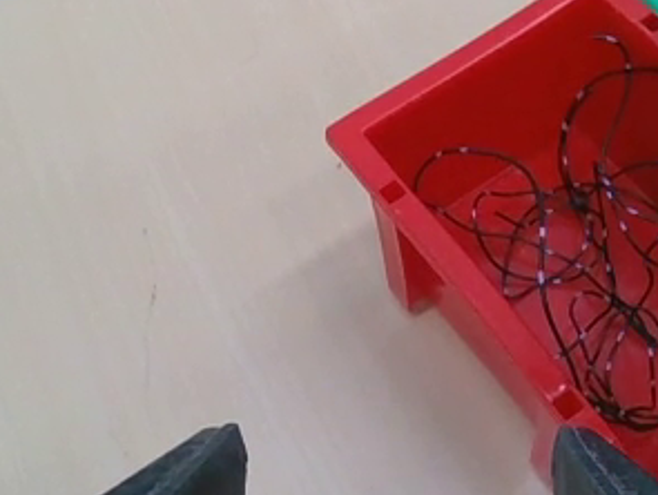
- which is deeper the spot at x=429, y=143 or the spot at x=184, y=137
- The spot at x=184, y=137
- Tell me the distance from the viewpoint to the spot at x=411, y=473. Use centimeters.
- ~31.3 cm
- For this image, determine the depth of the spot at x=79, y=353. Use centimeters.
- ~36.0 cm
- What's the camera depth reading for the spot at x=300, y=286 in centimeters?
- ~35.9 cm
